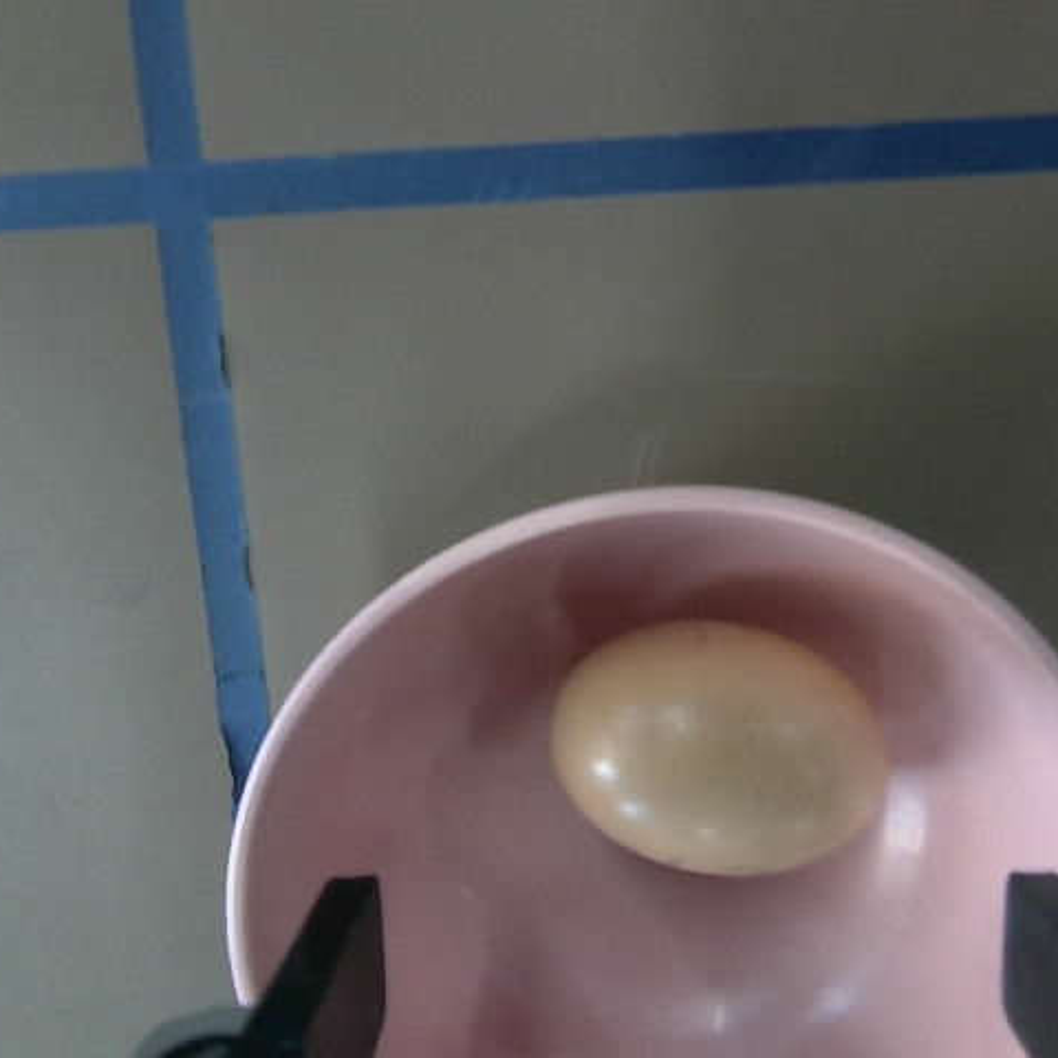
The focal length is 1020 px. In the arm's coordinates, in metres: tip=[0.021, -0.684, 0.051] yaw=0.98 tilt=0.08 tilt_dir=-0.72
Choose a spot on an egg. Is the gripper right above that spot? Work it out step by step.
Egg: pixel (717, 743)
Going straight down, the gripper lands at: (682, 864)
Gap right in the picture: about 0.006 m
Gap up in the picture: about 0.022 m
Picture right, in the arm's axes = (cos(yaw), sin(yaw)) = (cos(0.98), sin(0.98)) = (0.557, 0.830)
Picture up, in the arm's axes = (-sin(yaw), cos(yaw)) = (-0.830, 0.557)
Move = gap right * picture right + gap up * picture up = 0.006 * (0.557, 0.830) + 0.022 * (-0.830, 0.557) = (-0.015, 0.017) m
Goal = tip + move = (0.021, -0.684) + (-0.015, 0.017) = (0.006, -0.667) m
Length of the move = sqrt((-0.015)^2 + 0.017^2) = 0.023 m
Lined up (within 0.02 m)? 0.023 >= 0.02, so no
